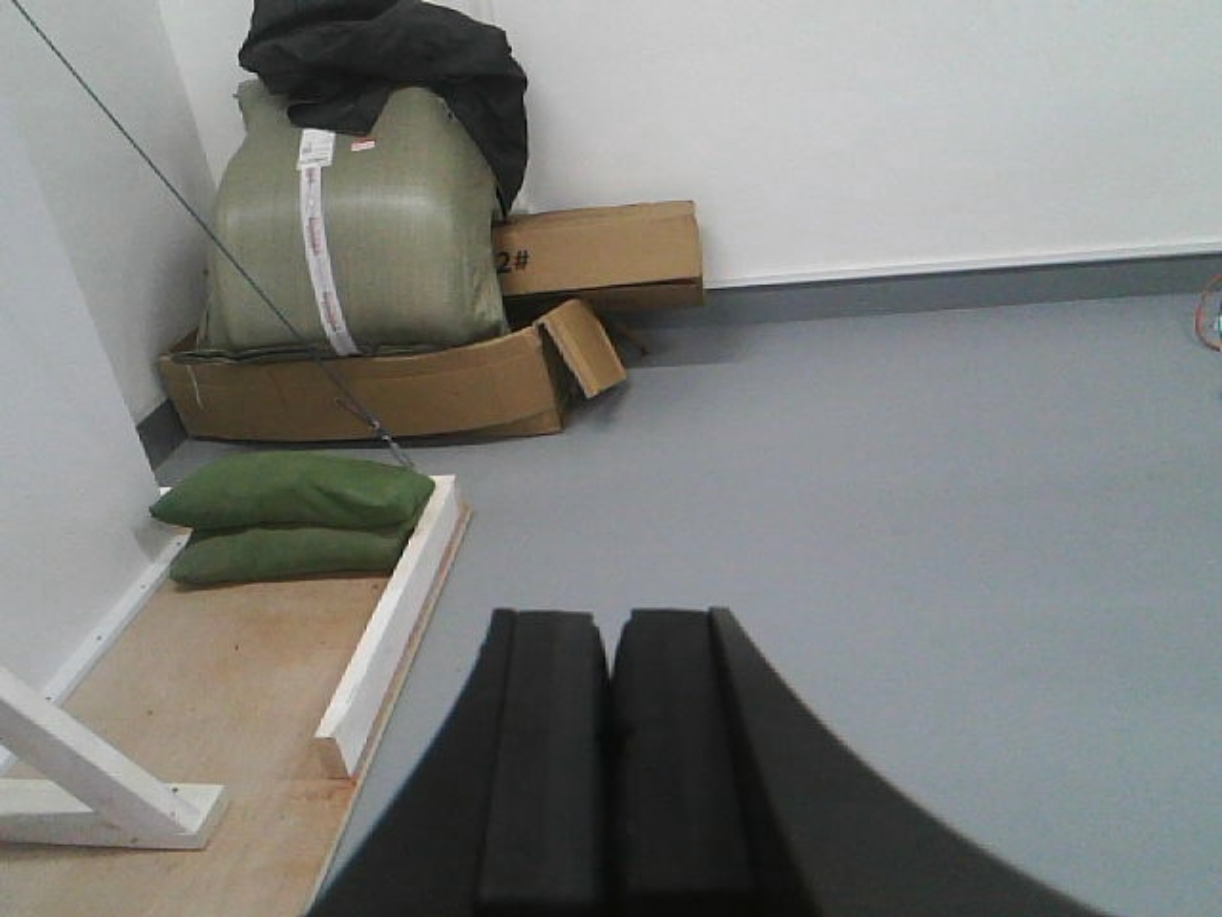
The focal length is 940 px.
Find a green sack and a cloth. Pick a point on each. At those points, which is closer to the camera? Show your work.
Green sack: at (252, 488), depth ~ 163.1 cm
Cloth: at (333, 56), depth ~ 195.7 cm
Comparison: 163.1 < 195.7
Closer to the camera: green sack
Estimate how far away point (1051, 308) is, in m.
2.317
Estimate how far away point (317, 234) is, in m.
1.894
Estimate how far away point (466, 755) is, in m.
0.104
